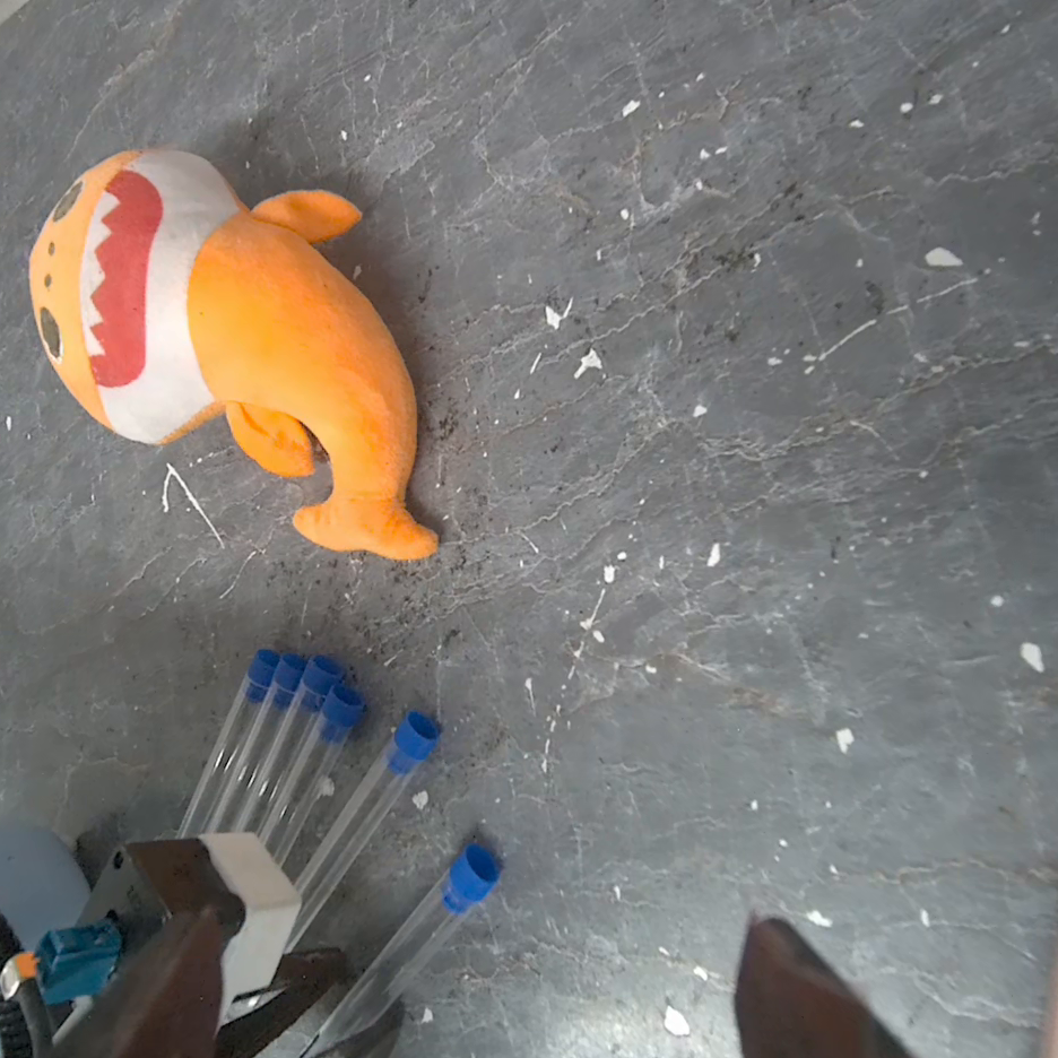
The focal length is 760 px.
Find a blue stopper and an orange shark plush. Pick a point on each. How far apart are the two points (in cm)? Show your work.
Blue stopper: pixel (476, 866), depth ≈ 27.1 cm
Orange shark plush: pixel (198, 314), depth ≈ 29.9 cm
Offset across the image ≈ 22.0 cm
Depth offset = 29.9 - 27.1 = 2.8 cm
Total distance = √(offset across the image² + depth offset²) = √(22.0² + 2.8²) = 22.2 cm
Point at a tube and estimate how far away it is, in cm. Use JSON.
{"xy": [250, 692], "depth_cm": 34.5}
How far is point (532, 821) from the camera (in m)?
0.268
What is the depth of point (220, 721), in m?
0.369
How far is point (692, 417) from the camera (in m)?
0.252
